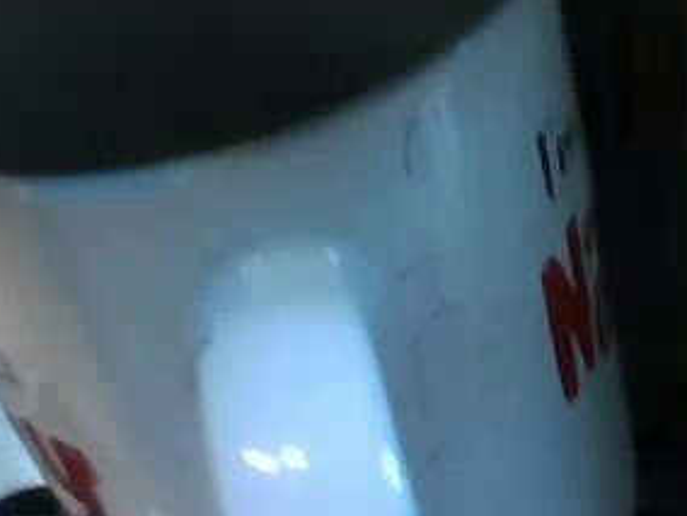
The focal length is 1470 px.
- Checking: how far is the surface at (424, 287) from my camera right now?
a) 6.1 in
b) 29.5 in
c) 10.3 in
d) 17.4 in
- a
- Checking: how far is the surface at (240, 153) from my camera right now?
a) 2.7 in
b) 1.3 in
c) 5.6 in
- c
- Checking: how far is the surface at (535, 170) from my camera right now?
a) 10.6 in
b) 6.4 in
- b
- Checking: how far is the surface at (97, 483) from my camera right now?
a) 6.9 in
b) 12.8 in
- a
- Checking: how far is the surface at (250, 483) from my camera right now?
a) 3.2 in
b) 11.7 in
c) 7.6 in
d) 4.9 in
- d
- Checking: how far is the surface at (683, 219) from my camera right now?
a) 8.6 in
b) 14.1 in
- a
